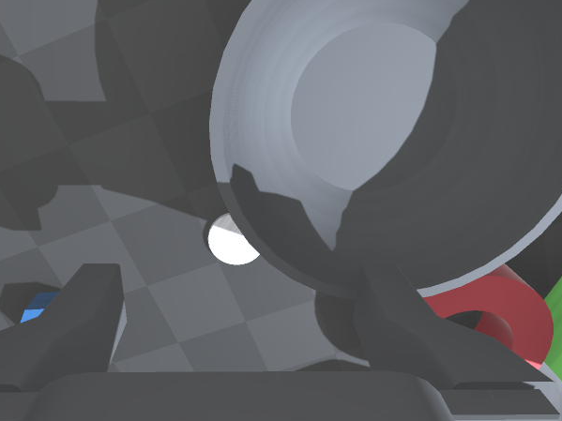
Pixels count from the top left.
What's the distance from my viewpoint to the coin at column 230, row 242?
about 14.1 centimeters
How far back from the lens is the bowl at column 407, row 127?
about 12.9 centimeters
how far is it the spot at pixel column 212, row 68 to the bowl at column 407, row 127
about 6.0 centimeters
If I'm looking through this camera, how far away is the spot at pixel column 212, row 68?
about 12.1 centimeters
